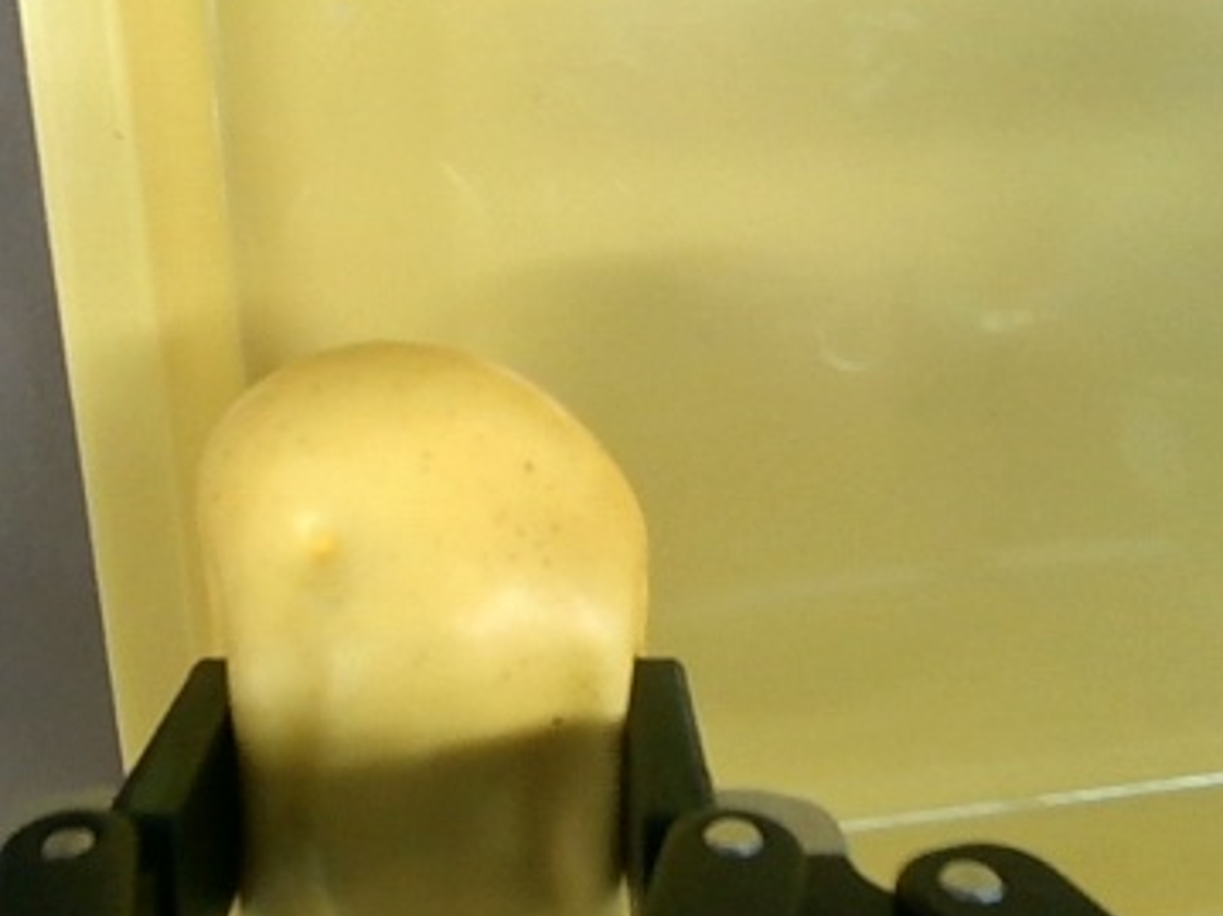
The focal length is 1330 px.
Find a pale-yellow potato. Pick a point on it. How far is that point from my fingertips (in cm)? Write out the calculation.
Where the fingertips would meet: pixel (438, 789), depth ≈ 16.4 cm
Pale-yellow potato: pixel (417, 631), depth ≈ 14.1 cm
Ahead = object depth - fingertip depth = 14.1 - 16.4 = -2.3 cm
Right of the fingertips ≈ -0.1 cm
Down from the fingertips ≈ -2.6 cm
Straight-line distance = √(ahead² + right² + down²) = √((-2.3)² + (-0.1)² + (-2.6)²) = 3.5 cm
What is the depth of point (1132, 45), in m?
0.249
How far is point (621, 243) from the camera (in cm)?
24.9
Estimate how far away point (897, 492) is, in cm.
26.6
